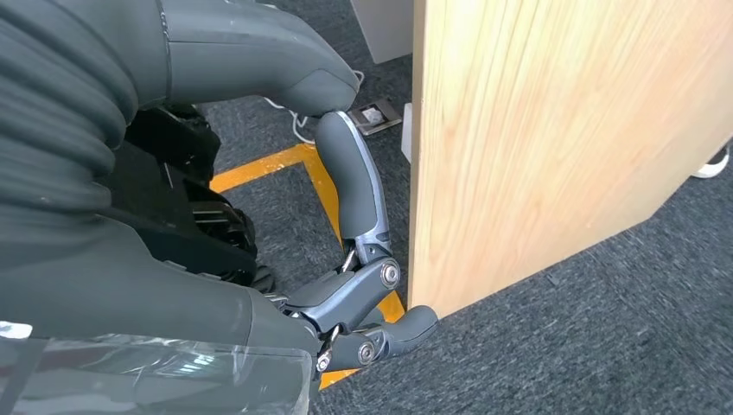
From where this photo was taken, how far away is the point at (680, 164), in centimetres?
67.0
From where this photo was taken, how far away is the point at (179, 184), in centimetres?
34.0
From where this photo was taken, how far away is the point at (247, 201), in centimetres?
100.4
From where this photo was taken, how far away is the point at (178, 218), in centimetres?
30.5
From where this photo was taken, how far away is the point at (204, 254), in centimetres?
32.3
